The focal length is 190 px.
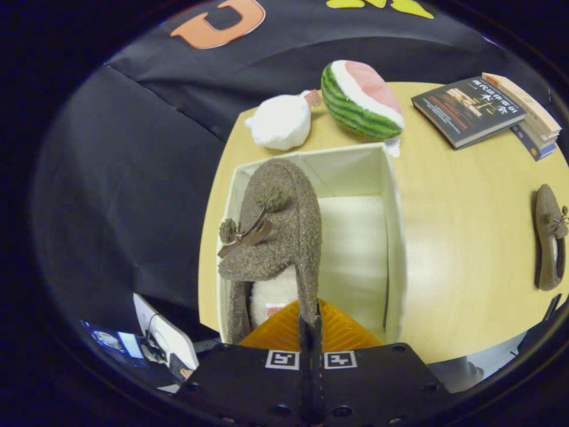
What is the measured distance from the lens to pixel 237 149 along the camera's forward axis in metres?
0.561

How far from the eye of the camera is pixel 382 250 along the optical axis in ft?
0.856

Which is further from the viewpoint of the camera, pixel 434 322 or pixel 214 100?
pixel 214 100

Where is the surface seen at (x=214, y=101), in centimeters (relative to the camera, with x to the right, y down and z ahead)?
(-32.6, -54.6, 64.0)

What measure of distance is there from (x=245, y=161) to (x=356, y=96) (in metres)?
0.352

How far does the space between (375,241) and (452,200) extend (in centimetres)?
17.1

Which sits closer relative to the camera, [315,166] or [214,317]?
[315,166]

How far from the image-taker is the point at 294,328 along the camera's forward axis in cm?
9.2

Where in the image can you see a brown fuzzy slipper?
(278,225)

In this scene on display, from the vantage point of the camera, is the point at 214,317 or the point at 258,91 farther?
the point at 258,91

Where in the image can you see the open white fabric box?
(396, 237)

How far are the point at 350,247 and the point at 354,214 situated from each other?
2.51 inches

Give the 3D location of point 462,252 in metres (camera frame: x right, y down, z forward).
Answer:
(0.282, 0.073, 0.201)

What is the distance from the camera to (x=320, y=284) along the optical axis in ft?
0.948

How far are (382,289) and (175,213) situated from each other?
88.0 centimetres

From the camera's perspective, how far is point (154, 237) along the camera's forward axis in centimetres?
73.2

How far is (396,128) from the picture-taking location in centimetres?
25.5

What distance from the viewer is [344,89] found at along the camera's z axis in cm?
26.6

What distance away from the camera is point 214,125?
798 millimetres
